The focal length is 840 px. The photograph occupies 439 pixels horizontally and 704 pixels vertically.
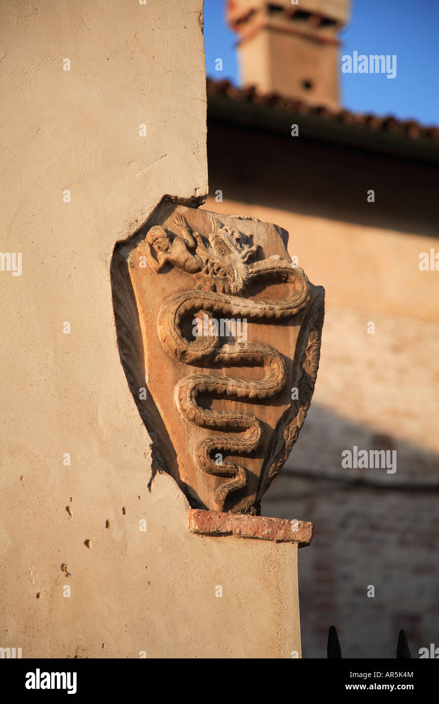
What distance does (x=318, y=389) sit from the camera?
6145 mm

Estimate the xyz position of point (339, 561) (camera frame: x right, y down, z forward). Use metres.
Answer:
(0.84, 1.46, 5.82)

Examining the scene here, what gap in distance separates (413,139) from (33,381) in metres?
4.84

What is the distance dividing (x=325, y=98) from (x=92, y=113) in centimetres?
997

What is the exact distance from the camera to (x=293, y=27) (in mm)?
12086

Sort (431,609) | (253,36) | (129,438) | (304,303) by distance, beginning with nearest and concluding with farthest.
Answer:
(129,438)
(304,303)
(431,609)
(253,36)

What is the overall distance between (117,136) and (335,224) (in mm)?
4271

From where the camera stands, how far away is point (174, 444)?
7.50 feet

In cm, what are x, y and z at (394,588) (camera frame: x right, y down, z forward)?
(123, 167, 590)

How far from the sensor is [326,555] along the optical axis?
5805 mm

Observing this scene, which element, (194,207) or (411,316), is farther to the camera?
(411,316)

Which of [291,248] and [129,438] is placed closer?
[129,438]

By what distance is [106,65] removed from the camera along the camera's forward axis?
2430mm

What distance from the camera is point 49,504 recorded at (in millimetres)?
2014

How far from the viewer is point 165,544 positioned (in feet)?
7.04

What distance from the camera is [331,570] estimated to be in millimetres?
5781

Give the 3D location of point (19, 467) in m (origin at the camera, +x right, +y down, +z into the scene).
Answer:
(-0.48, 0.28, 2.00)

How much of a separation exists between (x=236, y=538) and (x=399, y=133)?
463 centimetres

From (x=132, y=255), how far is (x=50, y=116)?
436 mm

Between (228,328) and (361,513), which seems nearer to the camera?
(228,328)

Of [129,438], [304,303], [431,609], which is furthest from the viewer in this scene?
[431,609]

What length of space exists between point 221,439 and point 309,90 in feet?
33.2

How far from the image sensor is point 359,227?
6547mm
